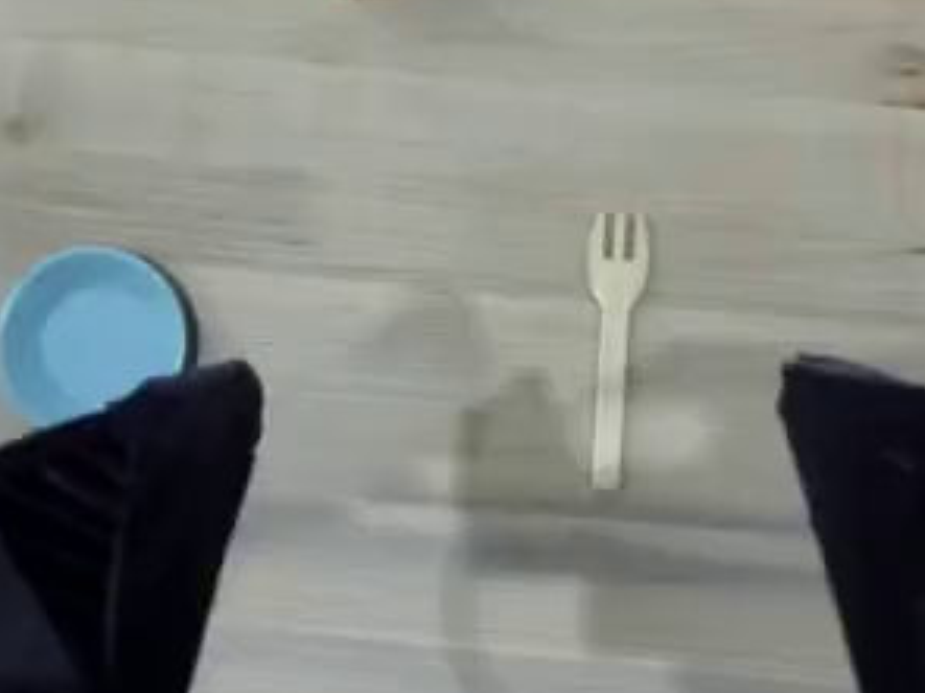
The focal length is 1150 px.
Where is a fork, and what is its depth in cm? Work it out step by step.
Location: (619, 236)
Edges: (617, 214), (617, 484)
Size in pixels = 484 - 214 = 270 px
Physical size ~ 11.1 cm
Depth = focal length * physical size / size in pixels = 1150 * 11.1 / 270 = 47.3 cm
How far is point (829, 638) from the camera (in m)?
0.461
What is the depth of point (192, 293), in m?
0.480
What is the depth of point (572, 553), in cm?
46.7
